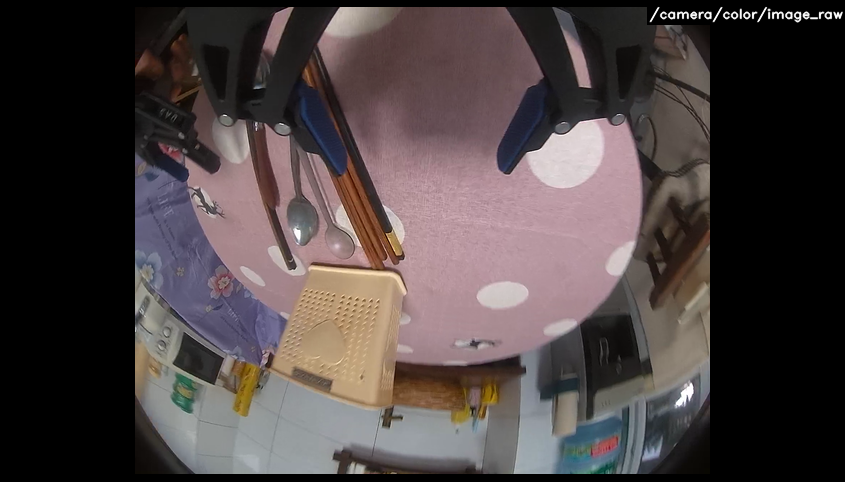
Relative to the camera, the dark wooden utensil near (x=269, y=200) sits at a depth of 19.3 cm.
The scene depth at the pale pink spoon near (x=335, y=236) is 21.9 cm.
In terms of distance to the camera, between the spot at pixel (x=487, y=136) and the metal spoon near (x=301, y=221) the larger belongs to the metal spoon near (x=301, y=221).
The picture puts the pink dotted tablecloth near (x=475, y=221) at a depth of 19.4 cm.
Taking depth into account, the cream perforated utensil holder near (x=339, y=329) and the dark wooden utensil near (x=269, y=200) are 15.8 cm apart.
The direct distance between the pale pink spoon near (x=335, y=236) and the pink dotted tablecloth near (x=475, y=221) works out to 14.1 cm.
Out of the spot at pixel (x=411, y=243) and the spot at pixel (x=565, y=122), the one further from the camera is the spot at pixel (x=411, y=243).
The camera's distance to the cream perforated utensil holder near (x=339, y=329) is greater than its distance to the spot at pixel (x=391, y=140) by 5.7 cm.
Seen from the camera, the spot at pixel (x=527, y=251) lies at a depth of 21.0 cm.
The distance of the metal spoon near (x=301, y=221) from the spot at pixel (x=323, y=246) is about 5.7 cm.
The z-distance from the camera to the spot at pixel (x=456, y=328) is 36.3 cm.
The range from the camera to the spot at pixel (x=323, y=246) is 25.2 cm.
